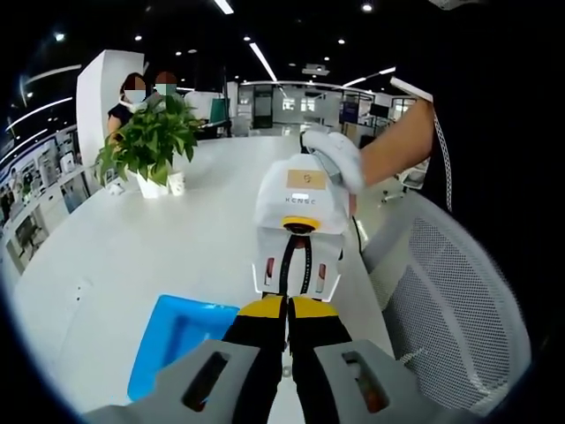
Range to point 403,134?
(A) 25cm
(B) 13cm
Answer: (A) 25cm
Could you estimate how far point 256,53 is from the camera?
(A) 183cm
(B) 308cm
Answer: (B) 308cm
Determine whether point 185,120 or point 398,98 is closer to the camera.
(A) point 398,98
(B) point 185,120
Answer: (B) point 185,120
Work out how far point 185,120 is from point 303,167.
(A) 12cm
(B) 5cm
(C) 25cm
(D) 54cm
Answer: (D) 54cm
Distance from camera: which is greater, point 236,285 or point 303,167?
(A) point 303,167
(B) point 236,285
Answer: (B) point 236,285
